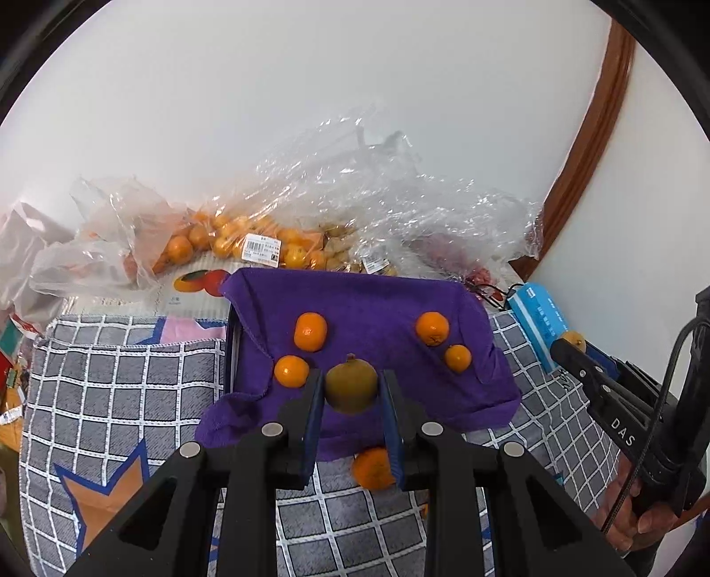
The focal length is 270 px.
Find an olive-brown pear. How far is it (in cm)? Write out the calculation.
Location: (352, 391)
Opposite edges: (329, 404), (374, 368)
Apparent size = sqrt((374 - 329)^2 + (404 - 368)^2) = 58 px
Real size: about 2.5 cm
Distance = focal length * real size / apparent size = 270 * 2.5 / 58 = 11.6 cm
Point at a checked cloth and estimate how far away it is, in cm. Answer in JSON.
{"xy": [124, 391], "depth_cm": 19.7}
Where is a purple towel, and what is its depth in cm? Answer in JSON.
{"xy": [377, 306], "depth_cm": 36.2}
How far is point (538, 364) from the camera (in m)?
0.358
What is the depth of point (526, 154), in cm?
41.8
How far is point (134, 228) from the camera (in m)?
0.210
